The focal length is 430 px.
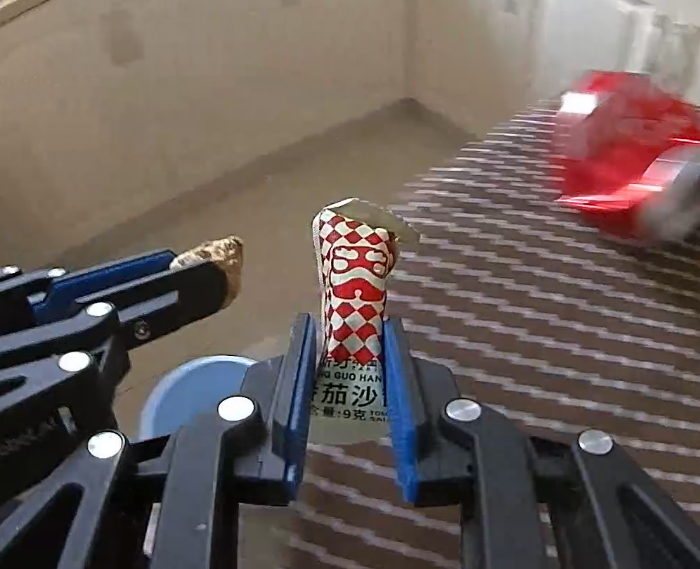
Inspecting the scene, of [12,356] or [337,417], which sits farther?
[337,417]

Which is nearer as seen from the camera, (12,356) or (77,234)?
(12,356)

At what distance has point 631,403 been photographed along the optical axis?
0.469ft

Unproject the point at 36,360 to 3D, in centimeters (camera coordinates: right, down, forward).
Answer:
(-7.1, 2.0, 7.9)

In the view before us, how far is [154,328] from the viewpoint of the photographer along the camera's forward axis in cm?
11.3

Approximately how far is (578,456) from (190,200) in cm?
129.6

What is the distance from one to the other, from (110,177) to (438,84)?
1037mm

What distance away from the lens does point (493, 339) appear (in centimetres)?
16.9

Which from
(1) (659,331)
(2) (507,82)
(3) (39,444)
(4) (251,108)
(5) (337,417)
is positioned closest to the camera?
(3) (39,444)

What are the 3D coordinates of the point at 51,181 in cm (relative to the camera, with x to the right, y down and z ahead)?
(-77.7, -23.7, 91.1)

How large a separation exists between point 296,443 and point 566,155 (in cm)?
21.3

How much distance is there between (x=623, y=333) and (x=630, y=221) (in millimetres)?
58

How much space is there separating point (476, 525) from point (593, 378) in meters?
0.122

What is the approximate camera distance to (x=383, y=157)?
135.2 cm

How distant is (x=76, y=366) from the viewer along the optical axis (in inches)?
2.86

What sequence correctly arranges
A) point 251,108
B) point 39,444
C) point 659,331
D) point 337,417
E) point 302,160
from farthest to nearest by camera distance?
point 302,160
point 251,108
point 659,331
point 337,417
point 39,444

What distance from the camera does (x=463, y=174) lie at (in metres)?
0.232

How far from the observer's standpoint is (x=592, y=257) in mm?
189

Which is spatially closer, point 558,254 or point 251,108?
point 558,254

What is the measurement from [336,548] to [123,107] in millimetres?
1083

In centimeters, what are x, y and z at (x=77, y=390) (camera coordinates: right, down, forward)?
(-5.1, 2.2, 6.9)

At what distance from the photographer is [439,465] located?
73mm

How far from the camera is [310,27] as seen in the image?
40.82 inches
